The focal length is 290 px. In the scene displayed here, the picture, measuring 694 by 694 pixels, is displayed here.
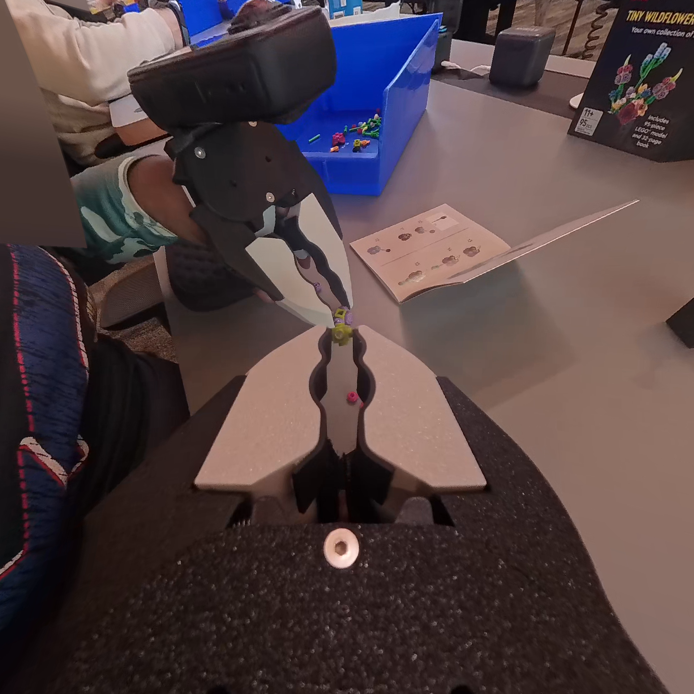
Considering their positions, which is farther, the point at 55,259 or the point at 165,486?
the point at 55,259

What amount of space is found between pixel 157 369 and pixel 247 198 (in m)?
0.176

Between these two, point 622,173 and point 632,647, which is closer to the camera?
point 632,647

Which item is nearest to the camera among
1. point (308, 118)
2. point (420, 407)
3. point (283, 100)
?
point (420, 407)

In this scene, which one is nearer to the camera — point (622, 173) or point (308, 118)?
point (622, 173)

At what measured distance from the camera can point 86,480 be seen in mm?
178

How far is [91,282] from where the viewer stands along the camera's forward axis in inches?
12.31

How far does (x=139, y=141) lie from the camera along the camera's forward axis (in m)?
0.568

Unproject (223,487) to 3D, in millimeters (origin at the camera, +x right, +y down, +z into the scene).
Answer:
(-27, 30, 63)

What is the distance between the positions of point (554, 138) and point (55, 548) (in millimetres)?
595

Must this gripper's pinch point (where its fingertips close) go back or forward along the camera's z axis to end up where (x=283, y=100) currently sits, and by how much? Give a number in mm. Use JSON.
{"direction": "back", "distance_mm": 38}

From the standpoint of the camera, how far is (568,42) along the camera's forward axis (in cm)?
235.7

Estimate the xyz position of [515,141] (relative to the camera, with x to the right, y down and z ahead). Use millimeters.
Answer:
(219, -267, 378)

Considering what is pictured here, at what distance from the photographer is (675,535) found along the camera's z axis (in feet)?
0.473

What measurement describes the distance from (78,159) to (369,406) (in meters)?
1.164

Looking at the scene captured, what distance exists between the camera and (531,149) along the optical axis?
1.190 feet

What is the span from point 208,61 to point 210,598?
160mm

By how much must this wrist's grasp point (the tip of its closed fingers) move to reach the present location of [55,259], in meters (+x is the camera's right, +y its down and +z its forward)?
(-0.205, -0.054, 0.062)

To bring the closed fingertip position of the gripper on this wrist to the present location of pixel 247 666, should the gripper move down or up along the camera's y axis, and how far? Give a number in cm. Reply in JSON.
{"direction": "down", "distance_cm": 5.0}

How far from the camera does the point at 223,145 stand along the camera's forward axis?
166 millimetres

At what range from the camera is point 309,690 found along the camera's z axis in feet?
0.120

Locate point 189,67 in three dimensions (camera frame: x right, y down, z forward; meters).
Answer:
(-0.063, -0.111, 0.116)

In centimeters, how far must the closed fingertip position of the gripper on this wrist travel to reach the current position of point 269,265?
8.3

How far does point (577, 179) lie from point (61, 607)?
0.540m

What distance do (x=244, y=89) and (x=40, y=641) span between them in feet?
0.927

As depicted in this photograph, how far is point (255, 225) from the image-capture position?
7.29 inches

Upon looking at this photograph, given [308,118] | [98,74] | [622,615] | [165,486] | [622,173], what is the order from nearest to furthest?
[165,486]
[622,615]
[622,173]
[308,118]
[98,74]
